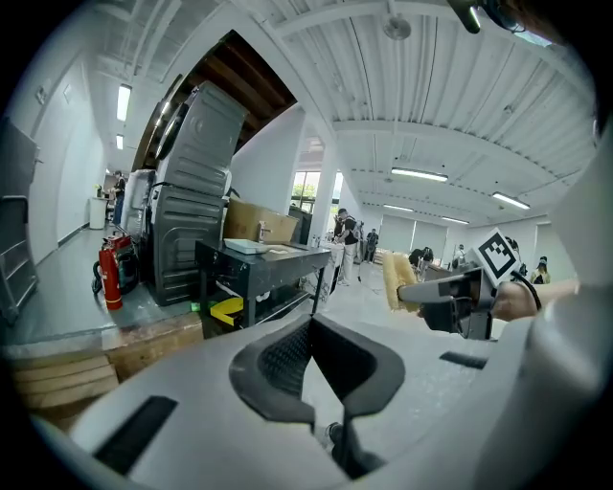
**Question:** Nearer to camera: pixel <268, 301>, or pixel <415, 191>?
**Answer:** Pixel <268, 301> is closest.

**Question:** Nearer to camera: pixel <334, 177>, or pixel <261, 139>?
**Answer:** Pixel <261, 139> is closest.

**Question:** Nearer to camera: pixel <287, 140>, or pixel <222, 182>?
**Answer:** Pixel <222, 182> is closest.

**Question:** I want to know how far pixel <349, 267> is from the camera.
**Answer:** Looks like 10.6 feet.

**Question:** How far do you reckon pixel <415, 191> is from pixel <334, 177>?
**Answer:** About 10.9 feet apart.

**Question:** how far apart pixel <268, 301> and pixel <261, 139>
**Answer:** ~7.8 feet

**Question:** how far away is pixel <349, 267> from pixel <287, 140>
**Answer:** I get 9.1 feet.

